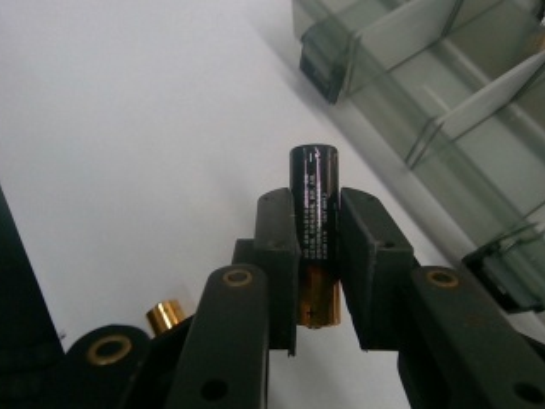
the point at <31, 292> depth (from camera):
170 mm
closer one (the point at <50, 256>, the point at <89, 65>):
the point at <50, 256>
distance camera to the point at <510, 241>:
124 mm
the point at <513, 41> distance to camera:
160 mm
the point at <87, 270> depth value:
171 mm
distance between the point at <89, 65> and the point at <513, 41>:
214 mm
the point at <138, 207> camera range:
178 mm
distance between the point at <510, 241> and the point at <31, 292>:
198 mm
